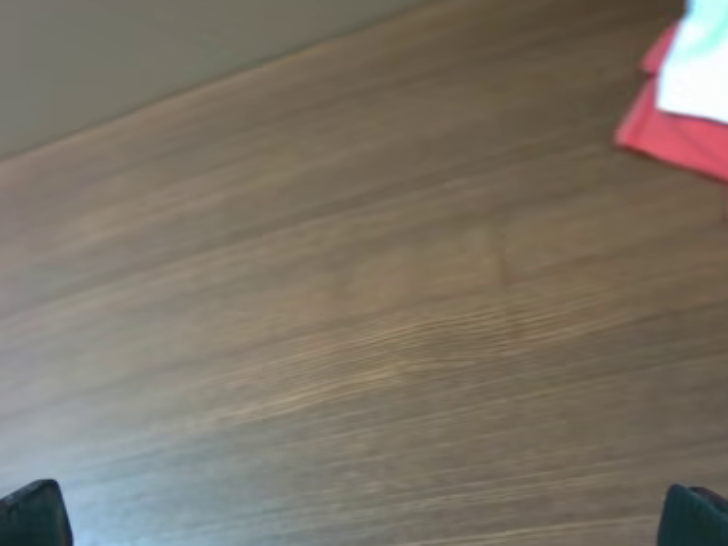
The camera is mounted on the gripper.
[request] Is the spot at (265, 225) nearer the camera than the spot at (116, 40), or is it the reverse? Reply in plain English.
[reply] The spot at (265, 225) and the spot at (116, 40) differ in depth, and the closer of them is the spot at (265, 225).
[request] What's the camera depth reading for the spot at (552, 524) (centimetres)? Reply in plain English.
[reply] The spot at (552, 524) has a depth from the camera of 28.6 centimetres.
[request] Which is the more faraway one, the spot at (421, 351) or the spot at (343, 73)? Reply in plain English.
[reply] Between the spot at (421, 351) and the spot at (343, 73), the more distant from the lens is the spot at (343, 73).
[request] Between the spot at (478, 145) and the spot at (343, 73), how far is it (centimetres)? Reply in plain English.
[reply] In the real scene, the spot at (343, 73) and the spot at (478, 145) are separated by 17.1 centimetres, point to point.
